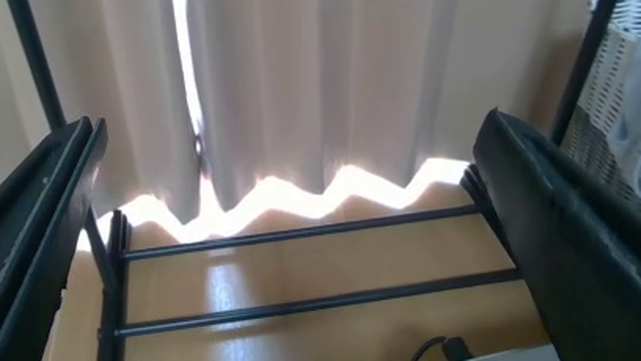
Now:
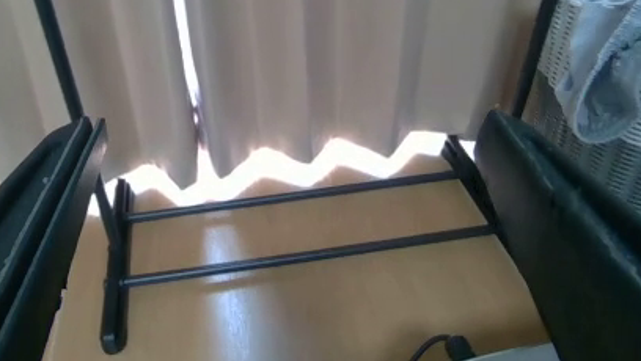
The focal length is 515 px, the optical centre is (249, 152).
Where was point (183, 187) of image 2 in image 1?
[184, 221]
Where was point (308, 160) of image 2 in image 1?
[319, 191]
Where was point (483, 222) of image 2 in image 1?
[508, 264]
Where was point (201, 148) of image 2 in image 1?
[204, 178]
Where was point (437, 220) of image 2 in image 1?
[460, 261]
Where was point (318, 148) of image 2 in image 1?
[329, 177]
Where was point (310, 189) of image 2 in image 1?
[323, 224]
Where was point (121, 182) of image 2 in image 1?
[117, 214]
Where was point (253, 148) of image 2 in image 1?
[260, 177]
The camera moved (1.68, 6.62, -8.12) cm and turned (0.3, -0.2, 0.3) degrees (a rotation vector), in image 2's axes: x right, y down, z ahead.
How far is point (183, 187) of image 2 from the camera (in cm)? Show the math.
In image 1: (184, 221)
Lens distortion: small
With the camera's turn undone = (184, 221) rotated by (-0.3, 0.2, -0.3) degrees = (186, 224)
Shift in y = 224 - 187 = 37 px
Pixels from centre = 224 - 152 = 72 px
Depth = (focal length · move down - pixels from centre · move ahead) / shift = (515 · 6.62 - 72 · (-8.12)) / 37 = (3409.3 - (-584.64)) / 37 = 3993.94 / 37 = 107.9 cm
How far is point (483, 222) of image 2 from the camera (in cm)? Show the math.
In image 1: (508, 264)
Lens distortion: small
With the camera's turn undone = (508, 264) rotated by (-0.3, 0.2, -0.3) degrees = (511, 266)
Shift in y = 266 - 222 = 44 px
Pixels from centre = 266 - 152 = 114 px
Depth = (focal length · move down - pixels from centre · move ahead) / shift = (515 · 6.62 - 114 · (-8.12)) / 44 = (3409.3 - (-925.68)) / 44 = 4334.98 / 44 = 98.5 cm
